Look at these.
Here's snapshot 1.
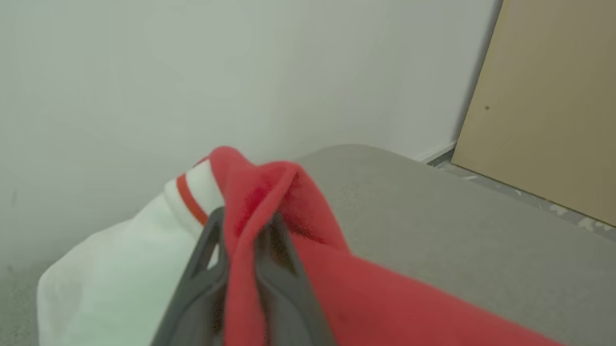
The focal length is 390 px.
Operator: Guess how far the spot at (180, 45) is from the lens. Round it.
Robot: 51 cm
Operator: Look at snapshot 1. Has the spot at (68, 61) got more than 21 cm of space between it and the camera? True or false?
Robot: true
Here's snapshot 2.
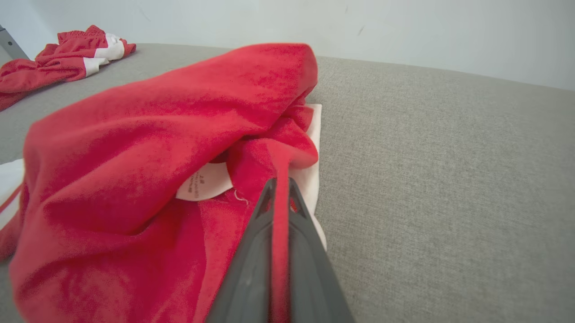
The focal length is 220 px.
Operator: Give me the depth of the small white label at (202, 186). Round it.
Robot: 14 cm
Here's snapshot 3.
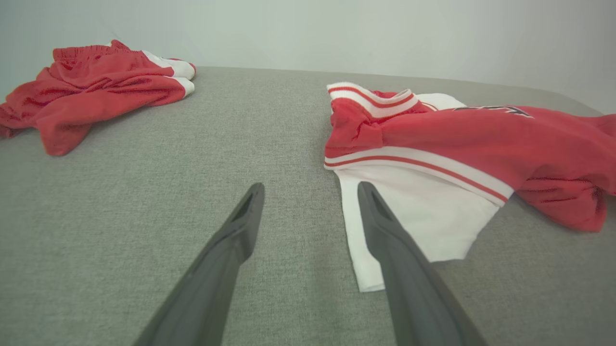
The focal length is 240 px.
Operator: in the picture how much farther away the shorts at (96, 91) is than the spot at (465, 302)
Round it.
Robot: 8 cm
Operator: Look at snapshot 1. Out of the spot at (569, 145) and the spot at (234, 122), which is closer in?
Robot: the spot at (234, 122)
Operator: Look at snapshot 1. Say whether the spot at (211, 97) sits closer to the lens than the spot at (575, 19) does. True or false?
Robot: true
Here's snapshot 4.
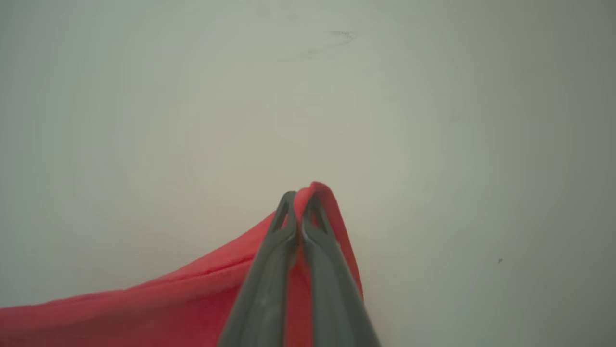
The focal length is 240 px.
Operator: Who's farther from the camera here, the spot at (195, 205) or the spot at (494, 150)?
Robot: the spot at (195, 205)
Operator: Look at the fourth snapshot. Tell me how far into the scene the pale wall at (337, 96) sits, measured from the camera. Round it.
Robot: 28 cm
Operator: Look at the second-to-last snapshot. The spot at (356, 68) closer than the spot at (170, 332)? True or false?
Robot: false
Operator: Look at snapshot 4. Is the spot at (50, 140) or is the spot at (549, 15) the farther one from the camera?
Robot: the spot at (50, 140)
